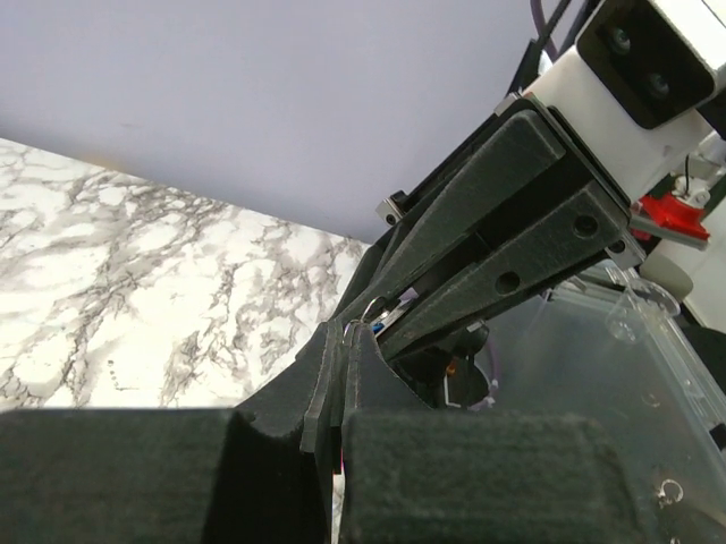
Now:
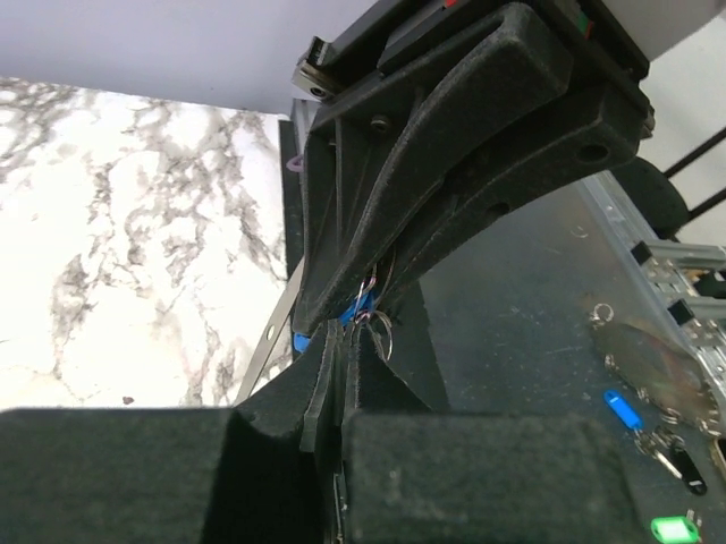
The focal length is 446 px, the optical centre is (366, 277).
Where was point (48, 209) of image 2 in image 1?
[184, 291]
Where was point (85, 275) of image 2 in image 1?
[198, 349]
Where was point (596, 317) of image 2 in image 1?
[662, 493]
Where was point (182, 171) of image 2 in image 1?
[290, 280]
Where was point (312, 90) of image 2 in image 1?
moved
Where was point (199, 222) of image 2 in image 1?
[294, 324]
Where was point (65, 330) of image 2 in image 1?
[172, 390]
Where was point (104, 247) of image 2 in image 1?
[217, 329]
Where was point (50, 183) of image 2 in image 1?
[191, 272]
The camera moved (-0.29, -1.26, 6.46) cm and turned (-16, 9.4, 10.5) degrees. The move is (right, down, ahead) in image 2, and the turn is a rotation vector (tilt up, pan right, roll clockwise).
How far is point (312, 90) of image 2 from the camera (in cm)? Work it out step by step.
Match in image 1: it moved, so can't triangulate
Depth by eye ≈ 16.4 cm
